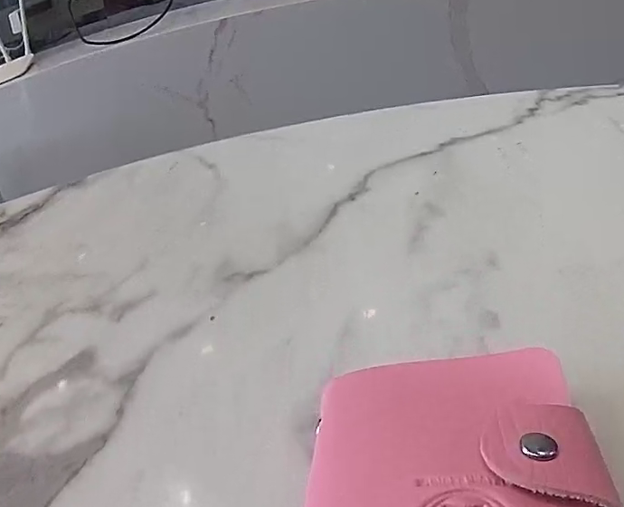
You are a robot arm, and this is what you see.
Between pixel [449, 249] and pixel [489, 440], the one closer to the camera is pixel [489, 440].
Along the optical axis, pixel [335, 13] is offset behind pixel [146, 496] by 1.102 meters.
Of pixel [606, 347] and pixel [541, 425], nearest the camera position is pixel [541, 425].
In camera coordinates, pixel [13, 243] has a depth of 0.387 meters.
